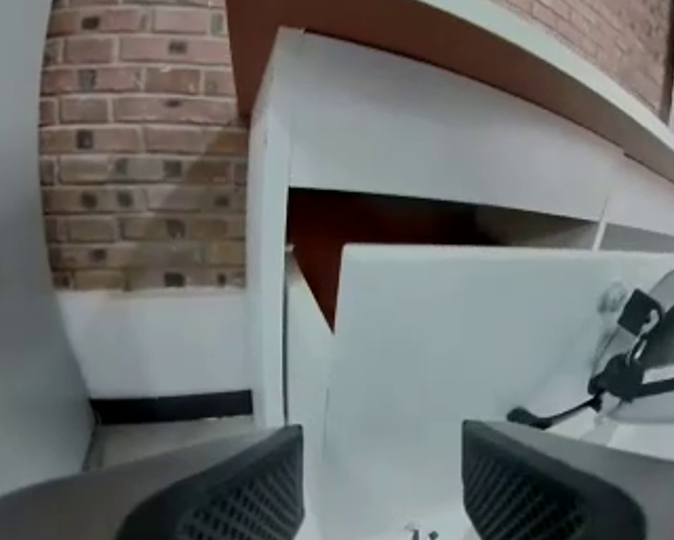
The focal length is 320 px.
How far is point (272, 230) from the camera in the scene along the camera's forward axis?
17.0cm

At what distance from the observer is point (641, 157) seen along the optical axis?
23.3cm

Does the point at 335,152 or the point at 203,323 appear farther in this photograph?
the point at 203,323

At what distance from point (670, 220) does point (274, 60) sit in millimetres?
585

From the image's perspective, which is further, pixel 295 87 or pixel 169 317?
pixel 169 317

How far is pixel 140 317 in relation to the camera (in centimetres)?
68.4

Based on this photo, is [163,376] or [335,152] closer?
[335,152]

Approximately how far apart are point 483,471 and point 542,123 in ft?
0.75

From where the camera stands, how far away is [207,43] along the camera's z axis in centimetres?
54.9

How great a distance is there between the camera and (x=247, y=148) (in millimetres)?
650

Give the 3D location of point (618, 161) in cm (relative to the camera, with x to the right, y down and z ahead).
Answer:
(27.1, -10.9, 23.0)

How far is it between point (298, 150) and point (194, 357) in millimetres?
715

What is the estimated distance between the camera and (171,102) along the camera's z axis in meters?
0.58

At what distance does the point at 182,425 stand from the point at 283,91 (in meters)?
0.88

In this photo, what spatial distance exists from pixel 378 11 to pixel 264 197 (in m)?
0.10

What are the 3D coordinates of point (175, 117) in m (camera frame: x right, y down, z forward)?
(-0.333, -0.305, 0.589)

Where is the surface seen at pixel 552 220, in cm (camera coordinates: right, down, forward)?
(23.6, -5.6, 29.9)

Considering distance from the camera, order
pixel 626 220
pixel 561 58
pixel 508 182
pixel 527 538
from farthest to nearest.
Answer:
pixel 626 220 → pixel 508 182 → pixel 561 58 → pixel 527 538

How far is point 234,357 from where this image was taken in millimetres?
760

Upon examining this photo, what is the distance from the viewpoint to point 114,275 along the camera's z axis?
665mm

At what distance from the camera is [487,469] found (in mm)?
73

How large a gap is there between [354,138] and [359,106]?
0.02 meters

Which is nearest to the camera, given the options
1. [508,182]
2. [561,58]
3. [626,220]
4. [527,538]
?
[527,538]
